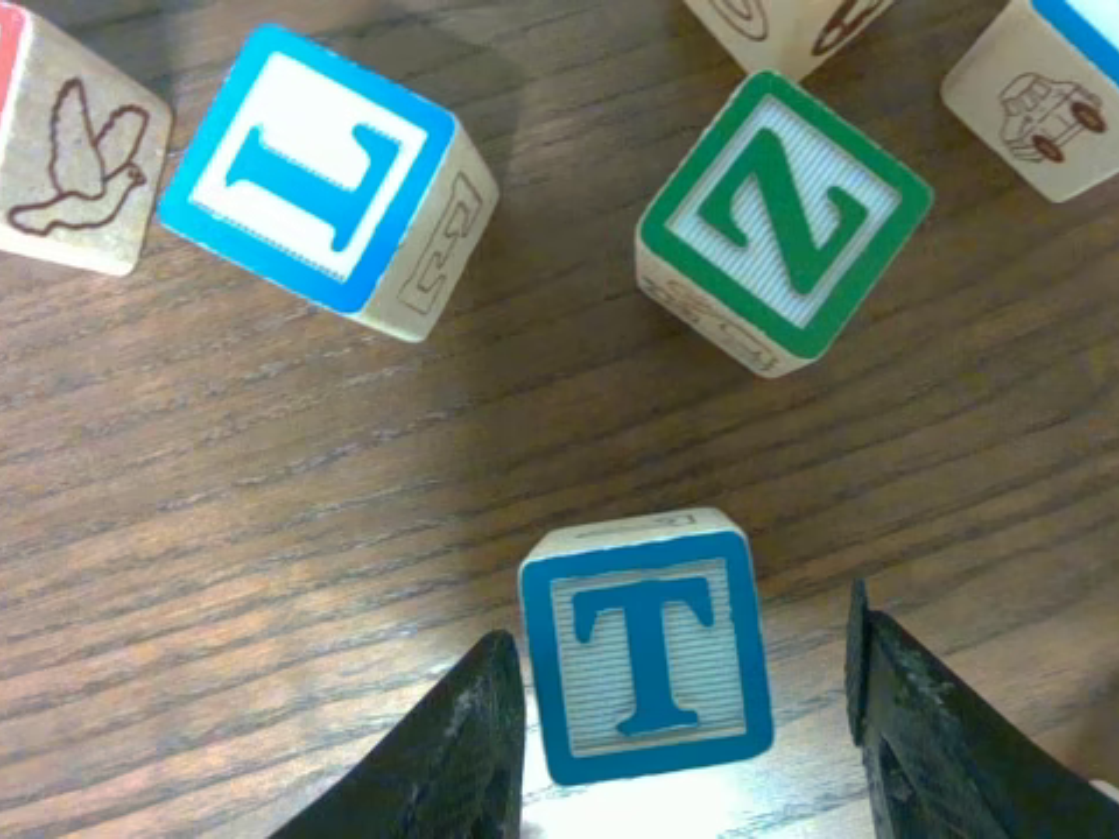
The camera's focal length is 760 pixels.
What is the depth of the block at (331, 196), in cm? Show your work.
Physical size ≈ 3.0 cm
Opposite edges: (285, 288), (390, 83)
Size in pixels = √((390 - 285)² + (288 - 83)²) = 230 px
Distance = focal length · physical size / size in pixels = 760 · 3.0 / 230 = 9.9 cm
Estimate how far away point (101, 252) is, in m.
0.117
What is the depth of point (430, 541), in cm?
12.6
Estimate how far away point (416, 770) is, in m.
0.063
